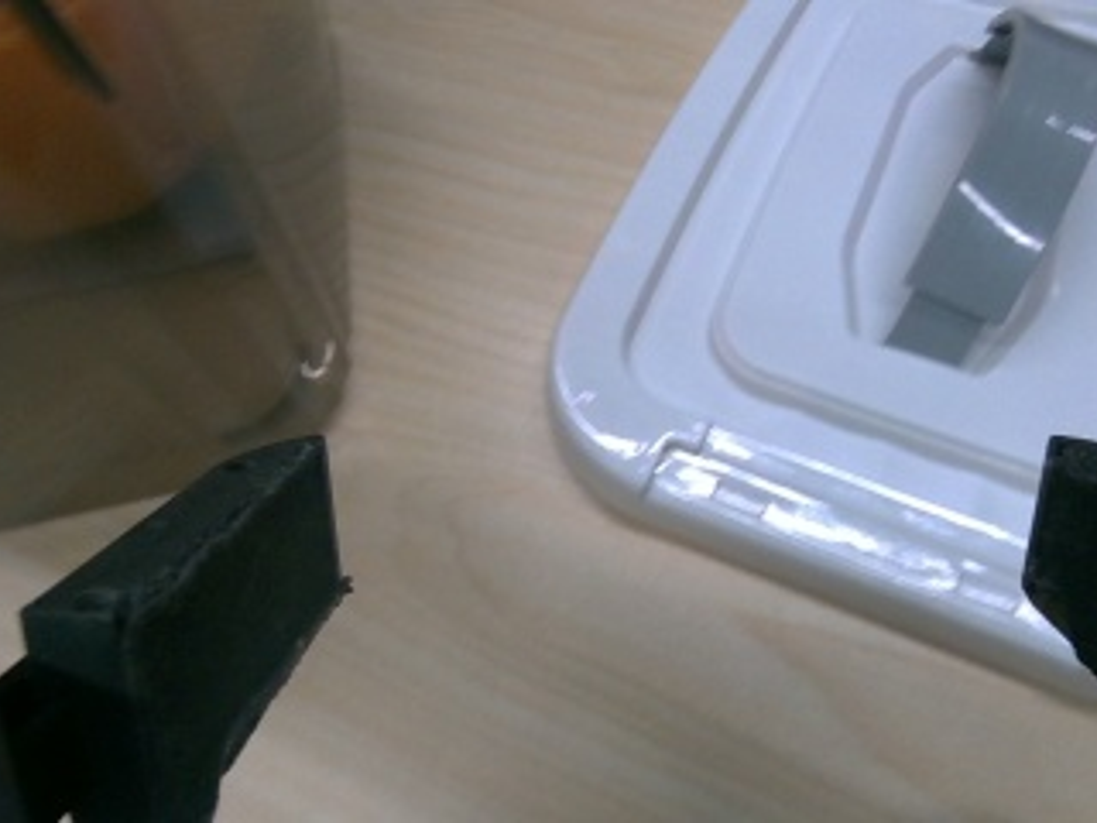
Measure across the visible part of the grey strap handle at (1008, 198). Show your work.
Real span ≈ 2.4 cm
Endpoints: (956, 181), (1061, 216)
Span in pixels = √((1061 − 956)² + (216 − 181)²) = 111 px
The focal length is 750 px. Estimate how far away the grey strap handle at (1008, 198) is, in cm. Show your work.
Depth = focal length × real span / span in pixels = 750 × 2.4 / 111 = 16.2 cm
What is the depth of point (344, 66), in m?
0.257
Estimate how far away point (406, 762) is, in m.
0.148
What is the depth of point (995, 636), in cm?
15.5
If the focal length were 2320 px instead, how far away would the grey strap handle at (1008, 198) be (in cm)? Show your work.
Depth = focal length × real span / span in pixels = 2320 × 2.4 / 111 = 50.2 cm
